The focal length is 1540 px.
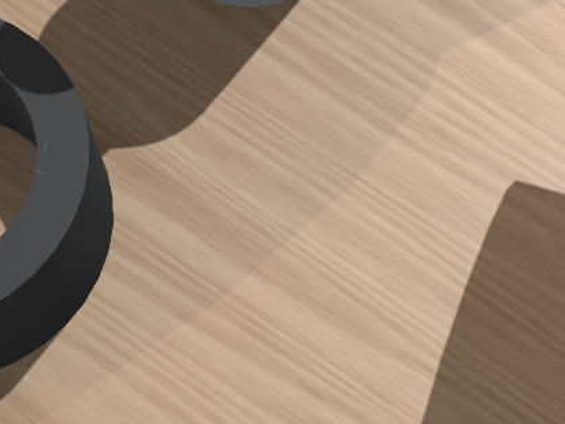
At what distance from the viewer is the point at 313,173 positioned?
0.506 m

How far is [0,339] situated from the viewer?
466 mm

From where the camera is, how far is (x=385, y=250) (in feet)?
1.622

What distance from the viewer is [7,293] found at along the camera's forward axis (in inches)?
17.47

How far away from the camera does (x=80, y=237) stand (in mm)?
463

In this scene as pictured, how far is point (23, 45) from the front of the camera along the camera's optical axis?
47.4cm

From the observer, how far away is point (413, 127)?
1.676 ft

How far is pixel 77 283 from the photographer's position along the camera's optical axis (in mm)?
478

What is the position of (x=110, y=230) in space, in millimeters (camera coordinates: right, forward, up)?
(-55, 498, -6)

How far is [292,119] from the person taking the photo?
514 mm
